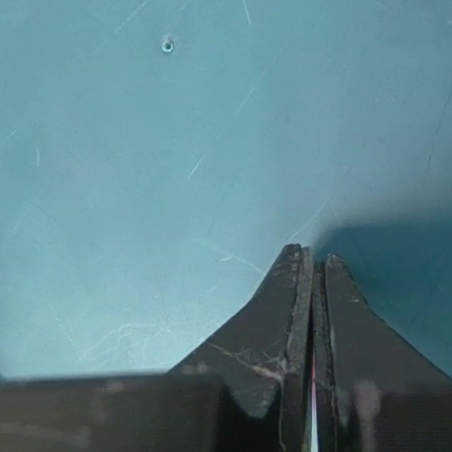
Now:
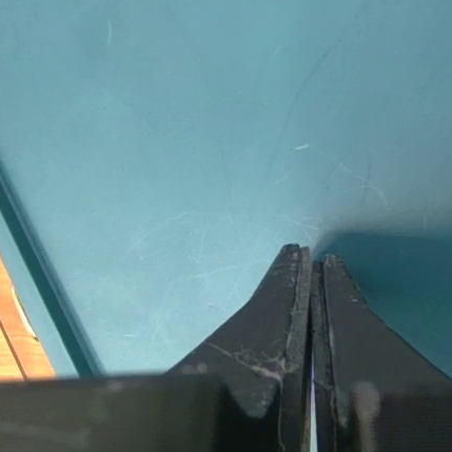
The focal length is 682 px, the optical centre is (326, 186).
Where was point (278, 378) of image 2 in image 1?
on the gripper
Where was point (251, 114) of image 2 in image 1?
[176, 230]
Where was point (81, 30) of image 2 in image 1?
[11, 155]
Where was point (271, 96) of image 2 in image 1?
[193, 212]
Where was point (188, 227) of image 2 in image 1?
[129, 339]
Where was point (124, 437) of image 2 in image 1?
on the gripper
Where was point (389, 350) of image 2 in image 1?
on the gripper
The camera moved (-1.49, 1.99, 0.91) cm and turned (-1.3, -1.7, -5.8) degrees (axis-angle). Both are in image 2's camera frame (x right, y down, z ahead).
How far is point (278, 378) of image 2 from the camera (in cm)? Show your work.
Match in image 1: it moves with the camera, so can't triangulate
Depth: about 7.8 cm
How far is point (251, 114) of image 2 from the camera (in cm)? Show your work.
Match in image 1: (176, 230)
Lens distortion: small
With the camera's turn undone = (176, 230) rotated by (1.3, 1.7, 5.8) degrees = (194, 200)
Disparity in y = 200 - 114 = 86 px
Pixels from centre = 200 - 186 = 14 px
Depth = (focal length * move down - pixels from centre * move ahead) / disparity = (682 * 1.99 - 14 * 0.91) / 86 = (1357.18 - 12.74) / 86 = 1344.44 / 86 = 15.6 cm
